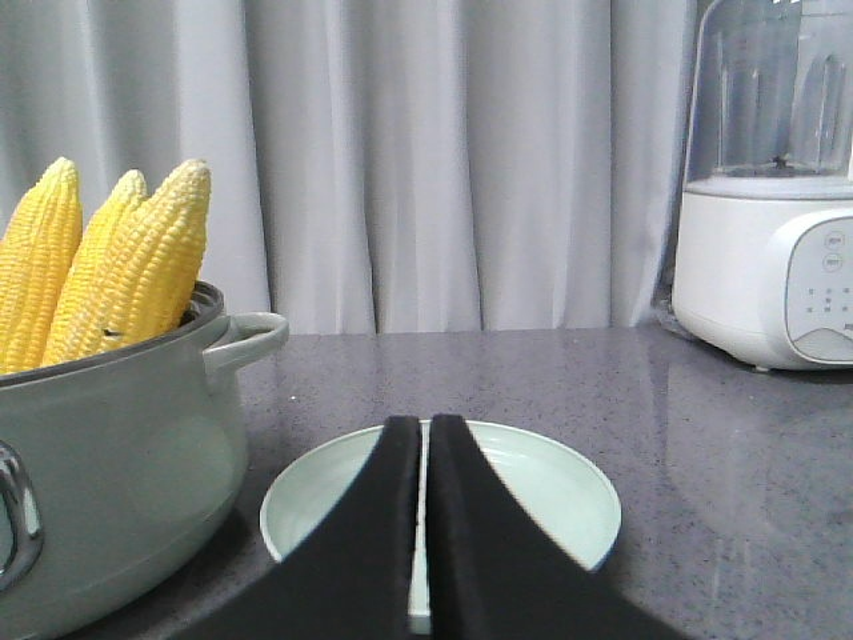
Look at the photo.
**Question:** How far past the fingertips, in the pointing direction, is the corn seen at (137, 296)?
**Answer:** 19.5 centimeters

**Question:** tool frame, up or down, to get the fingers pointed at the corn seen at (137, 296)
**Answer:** down

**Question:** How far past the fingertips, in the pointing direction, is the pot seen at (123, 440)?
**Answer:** 14.9 centimeters

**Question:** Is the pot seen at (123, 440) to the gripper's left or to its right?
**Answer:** left

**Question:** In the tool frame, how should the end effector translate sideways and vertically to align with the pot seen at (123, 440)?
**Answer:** left 13.1 centimeters, down 9.1 centimeters

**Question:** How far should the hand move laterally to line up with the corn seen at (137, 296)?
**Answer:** left 13.5 centimeters

